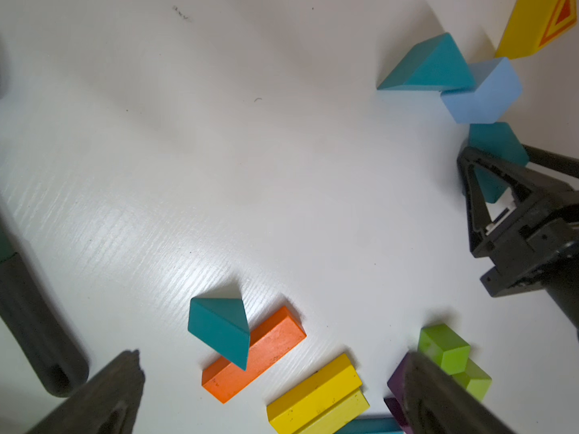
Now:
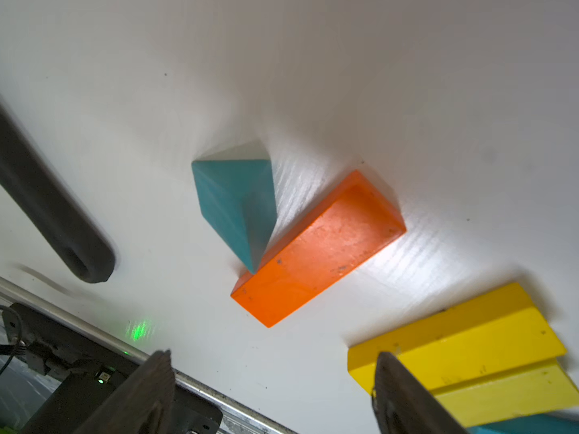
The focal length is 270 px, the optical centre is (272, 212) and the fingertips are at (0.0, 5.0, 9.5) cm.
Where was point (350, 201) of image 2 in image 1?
[284, 323]
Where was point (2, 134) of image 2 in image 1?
[22, 275]
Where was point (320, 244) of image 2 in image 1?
[267, 346]
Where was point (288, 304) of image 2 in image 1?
[240, 385]
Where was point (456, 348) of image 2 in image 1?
[323, 391]
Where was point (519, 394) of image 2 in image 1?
[347, 410]
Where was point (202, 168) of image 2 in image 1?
[198, 302]
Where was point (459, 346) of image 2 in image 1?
[325, 390]
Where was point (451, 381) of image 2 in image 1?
[320, 411]
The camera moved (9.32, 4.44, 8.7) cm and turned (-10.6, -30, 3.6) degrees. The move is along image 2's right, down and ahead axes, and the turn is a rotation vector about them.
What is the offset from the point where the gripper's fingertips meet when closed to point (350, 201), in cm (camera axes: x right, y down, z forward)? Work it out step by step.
Match in image 1: (284, 323)
Lens distortion: small
Corrected for the turn = (284, 323) rotated by (10.6, 30, -3.6) degrees = (445, 276)
Shift in x = 445 - 350 = 95 px
Pixels from centre = 445 - 272 = 173 px
Depth = (focal length × move right - pixels from centre × move ahead) / shift = (270 × 9.32 - 173 × 8.7) / 95 = (2516.4 - 1505.1) / 95 = 1011.3 / 95 = 10.6 cm
Right of the camera = (x - centre x) × depth / focal length = (350 - 272) × 10.6 / 270 = 3.1 cm
Down from the camera = (y - centre y) × depth / focal length = (201 - 212) × 10.6 / 270 = -0.4 cm
From the fingertips = (right, down, depth) - fingertips = (3.1, -0.4, 10.6) - (0.0, 5.0, 9.5) = (3.1, -5.4, 1.1) cm
Is that point where the fingertips would close? no
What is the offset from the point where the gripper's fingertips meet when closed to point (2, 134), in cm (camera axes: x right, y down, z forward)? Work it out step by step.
Match in image 1: (22, 275)
Lens distortion: small
Corrected for the turn = (22, 275) rotated by (10.6, 30, -3.6) degrees = (215, 222)
Shift in x = 215 - 2 = 213 px
Pixels from centre = 215 - 272 = -57 px
Depth = (focal length × move right - pixels from centre × move ahead) / shift = (270 × 9.32 - (-57) × 8.7) / 213 = (2516.4 - (-495.9)) / 213 = 3012.3 / 213 = 14.1 cm
Right of the camera ≈ -14.2 cm
Down from the camera ≈ -3.9 cm
From the fingertips = (right, down, depth) - fingertips = (-14.2, -3.9, 14.1) - (0.0, 5.0, 9.5) = (-14.2, -8.9, 4.6) cm
Is that point where the fingertips would close? no
